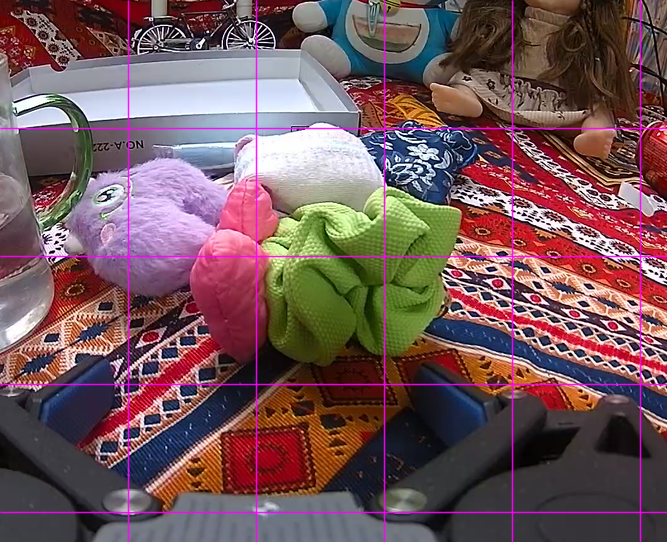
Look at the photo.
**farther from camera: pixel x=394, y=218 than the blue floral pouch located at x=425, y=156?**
no

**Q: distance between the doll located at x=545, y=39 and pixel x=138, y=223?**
0.428 m

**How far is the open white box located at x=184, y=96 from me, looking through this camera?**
0.406 m

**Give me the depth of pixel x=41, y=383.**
0.138 m

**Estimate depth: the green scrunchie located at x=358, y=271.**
0.148 m

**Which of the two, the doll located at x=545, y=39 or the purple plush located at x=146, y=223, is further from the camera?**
the doll

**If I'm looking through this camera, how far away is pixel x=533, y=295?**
0.212 m

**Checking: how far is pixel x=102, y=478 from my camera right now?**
0.059 m

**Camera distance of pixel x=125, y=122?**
0.248 m

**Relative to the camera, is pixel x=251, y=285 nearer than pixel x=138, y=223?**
yes

